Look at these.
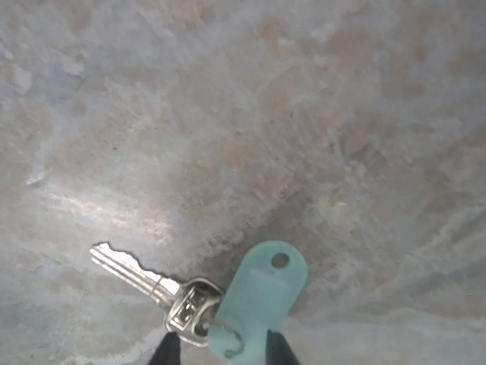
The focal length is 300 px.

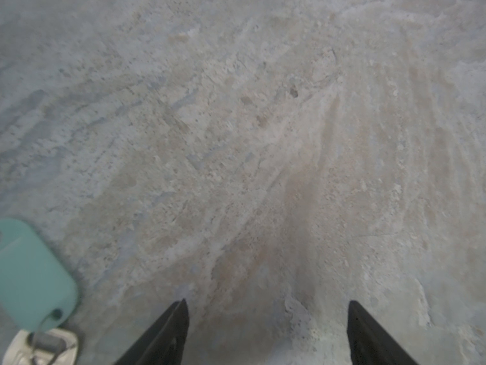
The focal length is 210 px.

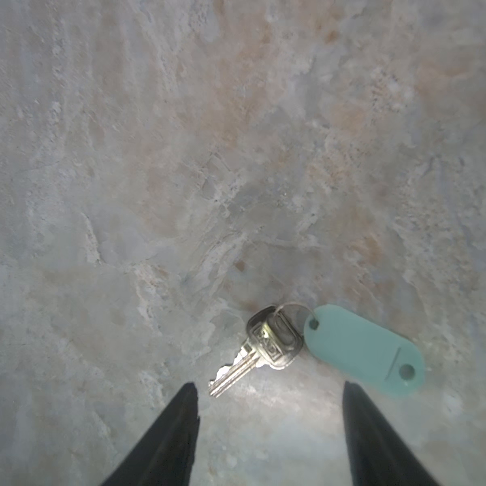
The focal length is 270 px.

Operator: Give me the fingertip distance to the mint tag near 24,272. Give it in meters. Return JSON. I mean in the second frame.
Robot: {"estimate_m": 0.103}
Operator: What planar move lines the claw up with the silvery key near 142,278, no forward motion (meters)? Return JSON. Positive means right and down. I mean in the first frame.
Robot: {"right_m": -0.031, "down_m": -0.011}
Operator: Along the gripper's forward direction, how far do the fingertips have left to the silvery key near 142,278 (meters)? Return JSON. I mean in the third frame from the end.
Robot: {"estimate_m": 0.017}
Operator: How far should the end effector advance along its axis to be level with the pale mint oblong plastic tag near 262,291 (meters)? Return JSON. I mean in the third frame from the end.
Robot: {"estimate_m": 0.012}
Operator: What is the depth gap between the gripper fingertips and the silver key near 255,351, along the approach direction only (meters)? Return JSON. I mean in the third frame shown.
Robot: {"estimate_m": 0.030}
